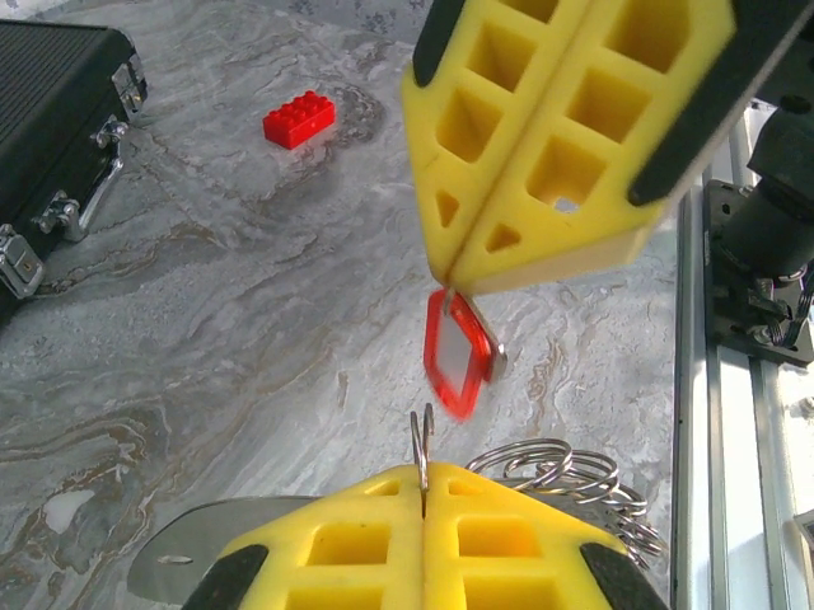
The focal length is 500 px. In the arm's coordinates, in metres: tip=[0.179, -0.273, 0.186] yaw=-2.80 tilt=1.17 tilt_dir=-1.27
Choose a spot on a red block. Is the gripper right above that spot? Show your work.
Red block: at (300, 117)
Where the gripper would land: below the image
Error right in the image ≈ -0.093 m
Error up in the image ≈ 0.383 m
Image right, in the arm's axes = (cos(yaw), sin(yaw)) = (cos(-2.80), sin(-2.80)) = (-0.942, -0.335)
Image up, in the arm's axes = (-sin(yaw), cos(yaw)) = (0.335, -0.942)
Move = error right × image right + error up × image up = -0.093 × (-0.942, -0.335) + 0.383 × (0.335, -0.942) = (0.216, -0.330) m
New position = tip + move = (0.179, -0.273) + (0.216, -0.330) = (0.395, -0.603) m
Length of the move = √(0.216² + (-0.330)²) = 0.394 m
Lined up (within 0.02 m)? 0.394 ≥ 0.02, so no
